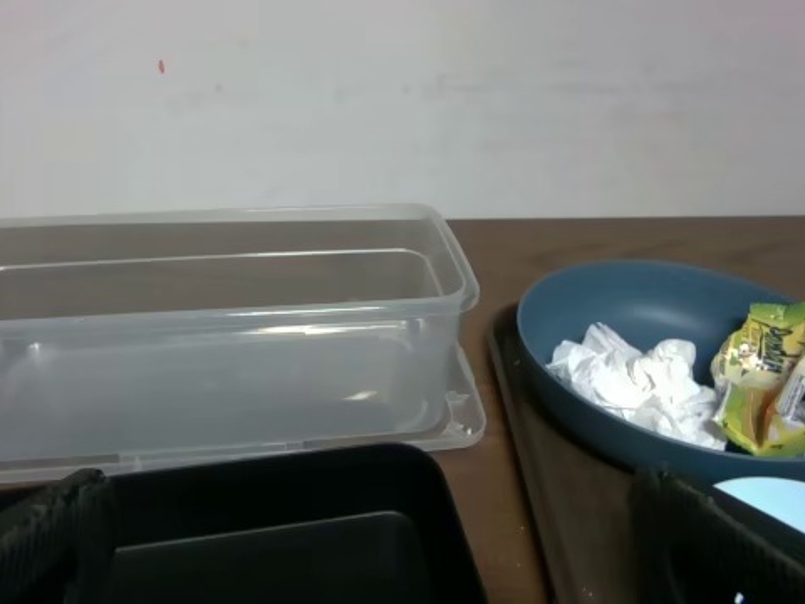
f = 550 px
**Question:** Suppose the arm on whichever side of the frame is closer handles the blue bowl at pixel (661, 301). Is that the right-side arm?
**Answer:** yes

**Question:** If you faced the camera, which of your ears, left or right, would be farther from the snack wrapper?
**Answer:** right

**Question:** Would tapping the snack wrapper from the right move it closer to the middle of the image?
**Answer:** yes

